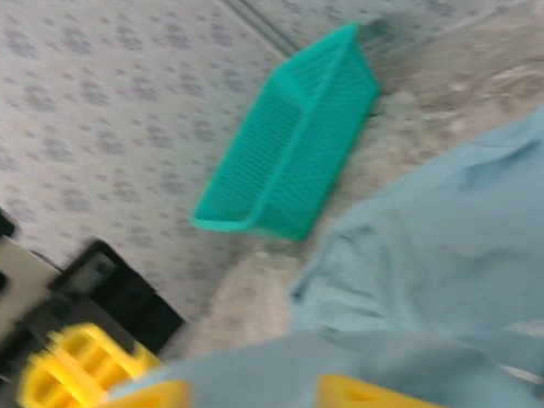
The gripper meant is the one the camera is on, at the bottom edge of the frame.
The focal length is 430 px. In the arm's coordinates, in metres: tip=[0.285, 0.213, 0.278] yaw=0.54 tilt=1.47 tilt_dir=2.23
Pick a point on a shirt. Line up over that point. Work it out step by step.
Shirt: at (487, 246)
Spot straight below the gripper: below the image
Gap right in the image ≈ 0.032 m
Gap up in the image ≈ 0.226 m
Image right, in the arm's axes = (cos(yaw), sin(yaw)) = (cos(0.54), sin(0.54)) = (0.858, 0.514)
Image up, in the arm's axes = (-sin(yaw), cos(yaw)) = (-0.514, 0.858)
Move = gap right · image right + gap up · image up = 0.032 · (0.858, 0.514) + 0.226 · (-0.514, 0.858) = (-0.089, 0.210) m
New position = tip + move = (0.285, 0.213) + (-0.089, 0.210) = (0.196, 0.423) m
Distance to move = √((-0.089)² + 0.210²) = 0.228 m
Lined up to begin with (within 0.02 m)? 0.228 ≥ 0.02, so no
